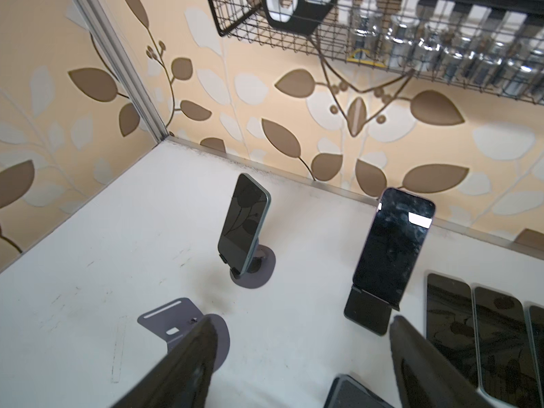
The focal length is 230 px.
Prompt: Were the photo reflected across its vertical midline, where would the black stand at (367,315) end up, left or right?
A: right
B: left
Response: B

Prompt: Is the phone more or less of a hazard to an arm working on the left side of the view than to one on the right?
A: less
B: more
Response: A

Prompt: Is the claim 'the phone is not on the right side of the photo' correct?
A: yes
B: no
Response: B

